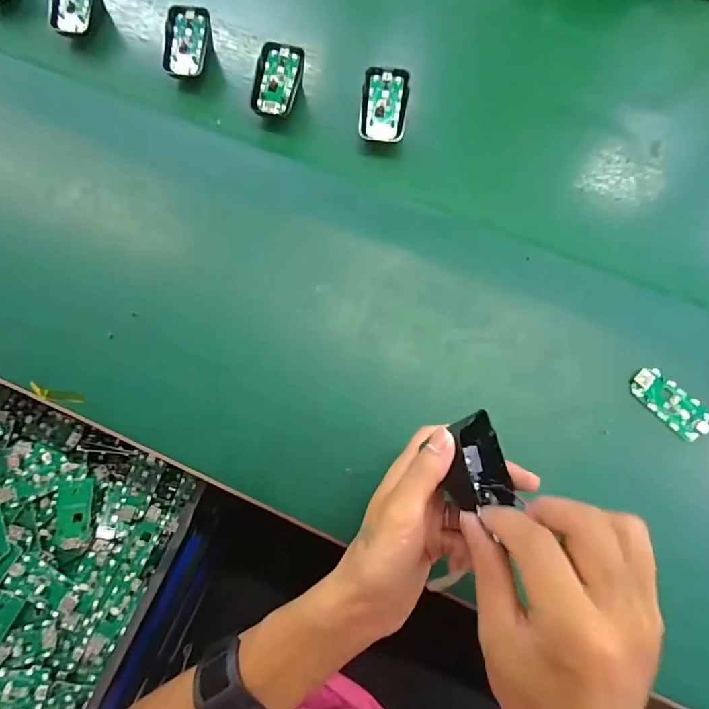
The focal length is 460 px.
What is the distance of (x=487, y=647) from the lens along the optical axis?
0.228 metres

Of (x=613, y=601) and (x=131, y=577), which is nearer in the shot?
(x=613, y=601)

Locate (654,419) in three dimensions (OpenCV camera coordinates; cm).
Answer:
(24.2, 5.2, 37.5)

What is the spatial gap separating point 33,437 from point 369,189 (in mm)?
430

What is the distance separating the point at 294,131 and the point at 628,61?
1.655 ft

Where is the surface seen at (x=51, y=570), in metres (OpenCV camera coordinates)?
(-0.274, 0.195, 0.410)

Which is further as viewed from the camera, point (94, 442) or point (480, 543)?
point (94, 442)

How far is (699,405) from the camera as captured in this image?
37.5cm

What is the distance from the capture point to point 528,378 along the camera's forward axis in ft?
1.263

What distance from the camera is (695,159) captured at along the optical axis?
71.6 cm

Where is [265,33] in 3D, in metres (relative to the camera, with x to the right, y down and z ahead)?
(-0.100, -0.361, 0.517)

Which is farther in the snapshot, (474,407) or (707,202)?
(707,202)

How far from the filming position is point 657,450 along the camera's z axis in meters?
0.382

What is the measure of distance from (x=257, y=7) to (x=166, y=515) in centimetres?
56.9

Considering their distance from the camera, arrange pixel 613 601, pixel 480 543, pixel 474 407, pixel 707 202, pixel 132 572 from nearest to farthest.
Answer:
pixel 613 601 → pixel 480 543 → pixel 474 407 → pixel 132 572 → pixel 707 202

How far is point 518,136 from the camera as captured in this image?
0.759 meters

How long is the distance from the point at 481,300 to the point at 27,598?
0.475 meters

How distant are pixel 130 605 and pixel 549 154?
0.845 metres

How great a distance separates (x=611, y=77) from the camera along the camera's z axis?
668mm

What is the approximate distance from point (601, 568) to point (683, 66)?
2.407 ft

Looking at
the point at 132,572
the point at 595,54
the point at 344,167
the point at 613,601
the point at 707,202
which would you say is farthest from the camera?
the point at 707,202

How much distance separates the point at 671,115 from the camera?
26.99 inches

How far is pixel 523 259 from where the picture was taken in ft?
1.354
